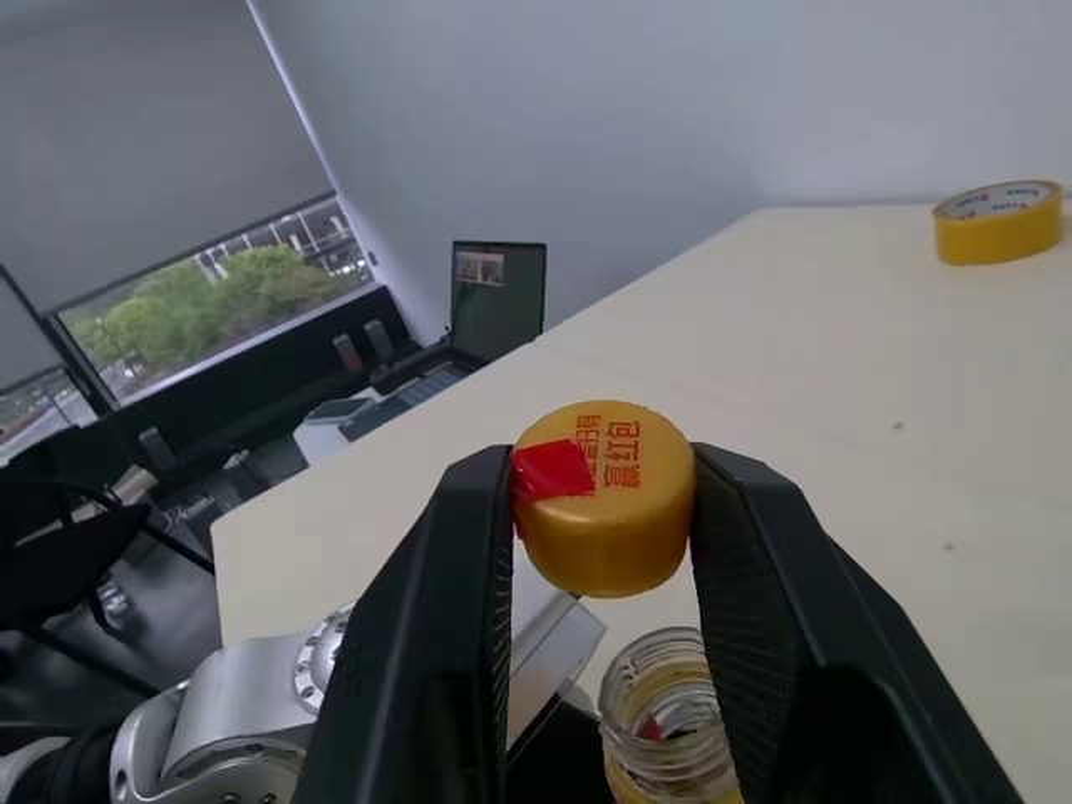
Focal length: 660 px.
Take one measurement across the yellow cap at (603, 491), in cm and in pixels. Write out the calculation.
Actual span ≈ 2.9 cm
Endpoints: (603, 401), (603, 598)
Span in the image = 598 - 401 = 197 px
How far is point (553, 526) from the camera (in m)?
0.087
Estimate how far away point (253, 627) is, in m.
0.482
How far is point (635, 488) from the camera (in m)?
0.088
